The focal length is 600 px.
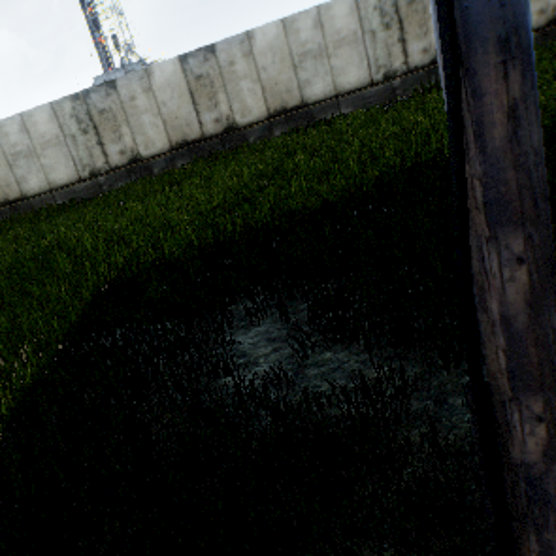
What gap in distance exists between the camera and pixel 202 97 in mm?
21938

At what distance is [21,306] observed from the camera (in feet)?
32.8

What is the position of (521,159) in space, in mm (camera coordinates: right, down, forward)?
(593, -286, 1630)

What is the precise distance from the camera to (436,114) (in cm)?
1500

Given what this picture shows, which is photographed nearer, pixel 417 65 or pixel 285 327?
pixel 285 327

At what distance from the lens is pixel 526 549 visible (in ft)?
6.82

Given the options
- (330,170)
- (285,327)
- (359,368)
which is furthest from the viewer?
(330,170)

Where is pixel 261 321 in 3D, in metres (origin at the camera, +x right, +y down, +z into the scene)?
(-0.22, 0.52, 7.01)

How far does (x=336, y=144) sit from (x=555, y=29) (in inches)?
418

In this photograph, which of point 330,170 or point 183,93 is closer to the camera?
point 330,170

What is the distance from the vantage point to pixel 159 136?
22245 millimetres

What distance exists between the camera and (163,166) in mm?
22543

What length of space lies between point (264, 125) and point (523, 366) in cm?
2129

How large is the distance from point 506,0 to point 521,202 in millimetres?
470

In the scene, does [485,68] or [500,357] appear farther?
[500,357]

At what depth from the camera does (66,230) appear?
15801mm

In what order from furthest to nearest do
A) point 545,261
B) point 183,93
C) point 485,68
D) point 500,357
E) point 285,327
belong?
point 183,93 > point 285,327 > point 500,357 > point 545,261 > point 485,68

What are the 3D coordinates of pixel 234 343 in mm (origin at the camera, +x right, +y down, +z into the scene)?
(-483, 723, 6471)

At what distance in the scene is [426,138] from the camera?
12730mm

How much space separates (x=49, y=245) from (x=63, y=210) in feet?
23.9

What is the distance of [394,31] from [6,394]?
63.5 feet

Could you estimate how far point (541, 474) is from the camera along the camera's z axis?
1.93m

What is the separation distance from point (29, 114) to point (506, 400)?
75.5ft
